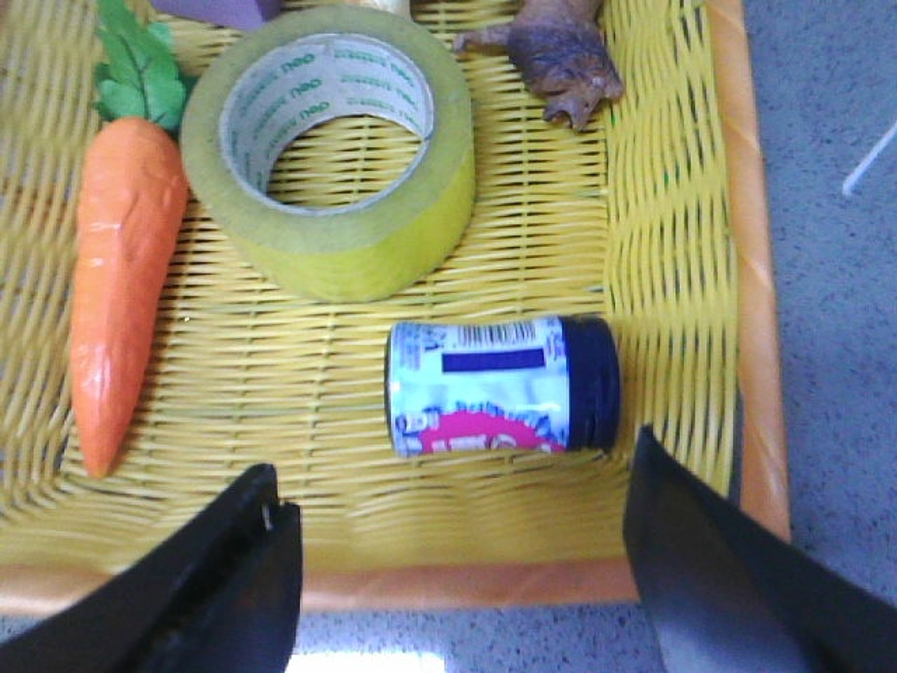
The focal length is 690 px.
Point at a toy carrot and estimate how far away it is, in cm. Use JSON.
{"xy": [132, 199], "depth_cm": 27.4}
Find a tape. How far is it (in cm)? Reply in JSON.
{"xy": [323, 63], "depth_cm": 28.7}
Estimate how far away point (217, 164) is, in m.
0.259
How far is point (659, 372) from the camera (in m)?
0.251
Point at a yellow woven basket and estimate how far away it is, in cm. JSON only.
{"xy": [631, 220], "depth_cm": 28.4}
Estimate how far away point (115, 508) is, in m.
0.254
